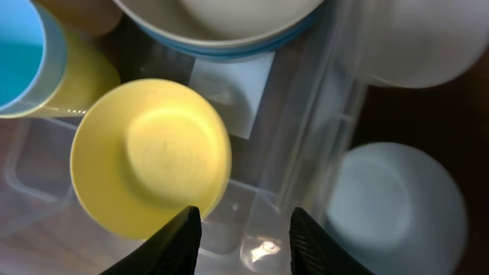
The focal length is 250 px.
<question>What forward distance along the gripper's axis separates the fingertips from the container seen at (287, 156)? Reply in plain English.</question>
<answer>In the gripper's forward direction, the gap from the tips to the container seen at (287, 156) measures 13.8 centimeters.</answer>
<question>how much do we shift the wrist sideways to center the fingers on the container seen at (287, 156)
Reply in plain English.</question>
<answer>The lateral shift required before the jaws line up with the container seen at (287, 156) is 4.3 centimeters right.</answer>
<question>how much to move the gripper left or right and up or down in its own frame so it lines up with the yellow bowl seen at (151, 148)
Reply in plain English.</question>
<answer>To line the gripper up with the yellow bowl seen at (151, 148) in its own frame, it should move 7.5 centimeters left and 2.2 centimeters down.</answer>
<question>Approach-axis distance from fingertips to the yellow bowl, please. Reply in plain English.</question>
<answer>Along where the gripper points, the separation between its tips and the yellow bowl is 10.8 centimeters.</answer>
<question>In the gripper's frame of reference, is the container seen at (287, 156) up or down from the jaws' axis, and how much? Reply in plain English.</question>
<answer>The gripper's vertical error to the container seen at (287, 156), expressed in its own frame, is 4.6 centimeters down.</answer>
